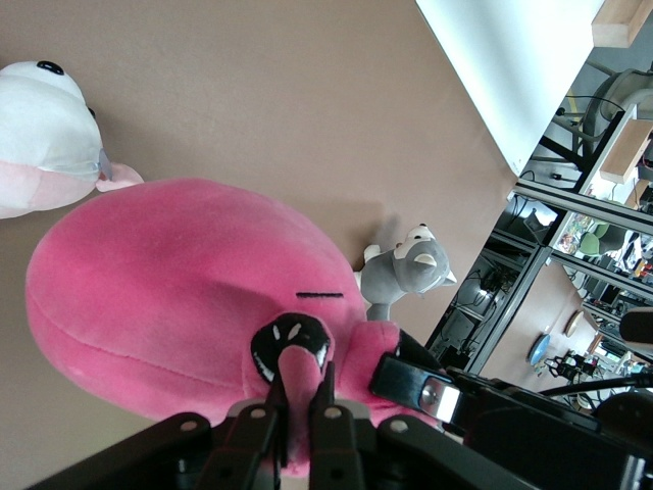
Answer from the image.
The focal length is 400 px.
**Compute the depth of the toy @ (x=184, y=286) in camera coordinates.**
About 0.170 metres.

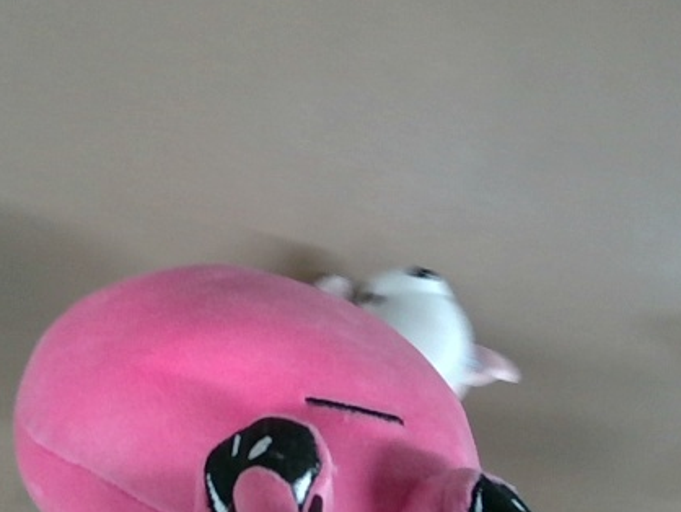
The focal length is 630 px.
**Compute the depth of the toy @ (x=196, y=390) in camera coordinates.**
About 0.175 metres.

